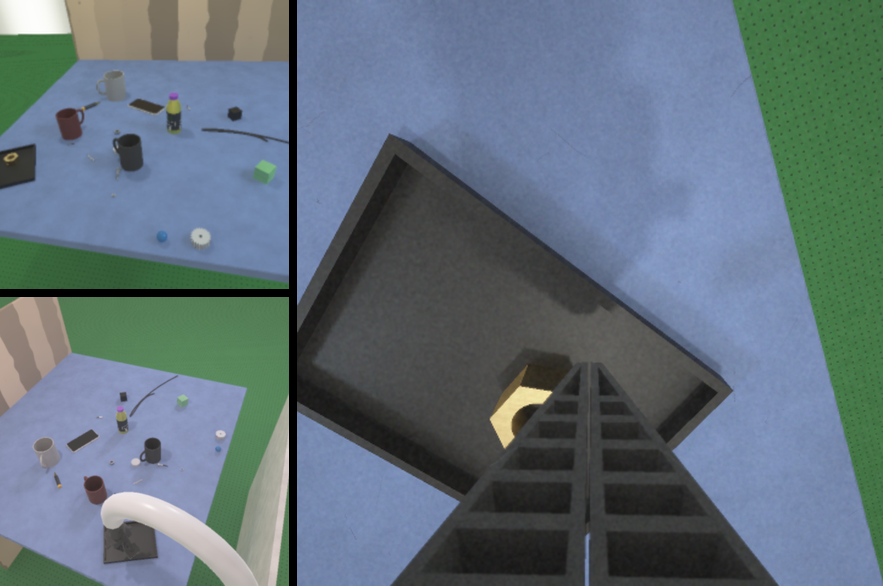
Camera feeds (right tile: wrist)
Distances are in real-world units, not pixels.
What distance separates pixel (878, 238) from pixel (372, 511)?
1498 mm

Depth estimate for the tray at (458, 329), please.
142 mm

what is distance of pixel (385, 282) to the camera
136 mm

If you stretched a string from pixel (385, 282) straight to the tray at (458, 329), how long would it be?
39 mm

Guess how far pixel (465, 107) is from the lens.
120 mm

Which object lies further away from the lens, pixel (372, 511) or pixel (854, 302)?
pixel (854, 302)

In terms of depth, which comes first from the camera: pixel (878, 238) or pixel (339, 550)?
pixel (339, 550)

